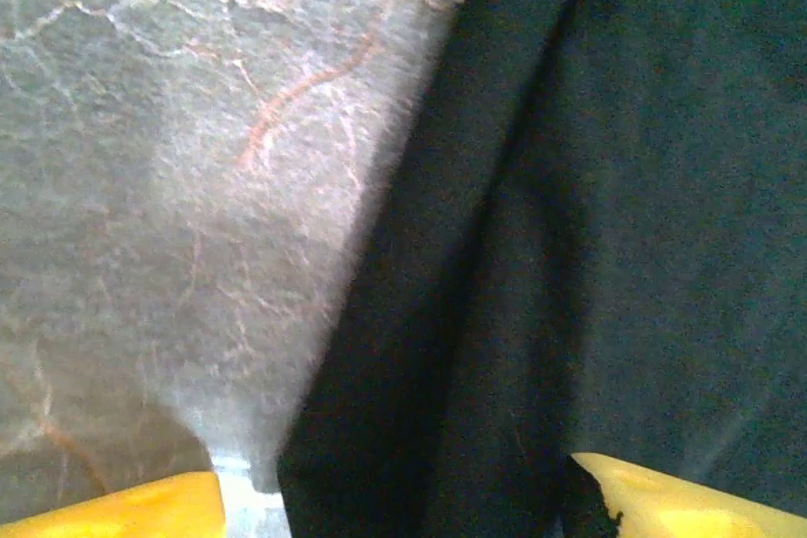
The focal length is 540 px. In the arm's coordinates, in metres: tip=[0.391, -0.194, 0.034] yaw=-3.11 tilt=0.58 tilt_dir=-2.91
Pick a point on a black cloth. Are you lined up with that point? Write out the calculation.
Black cloth: at (592, 275)
Spot straight below the gripper: (353, 446)
Error right in the image ≈ 0.050 m
Error up in the image ≈ 0.027 m
Image right, in the arm's axes = (cos(yaw), sin(yaw)) = (cos(-3.11), sin(-3.11)) = (-1.000, -0.032)
Image up, in the arm's axes = (-sin(yaw), cos(yaw)) = (0.032, -1.000)
Move = error right * image right + error up * image up = 0.050 * (-1.000, -0.032) + 0.027 * (0.032, -1.000) = (-0.049, -0.029) m
Target = tip + move = (0.391, -0.194) + (-0.049, -0.029) = (0.342, -0.223) m
Distance to move = sqrt((-0.049)^2 + (-0.029)^2) = 0.057 m
Lined up (within 0.02 m)? 0.057 >= 0.02, so no
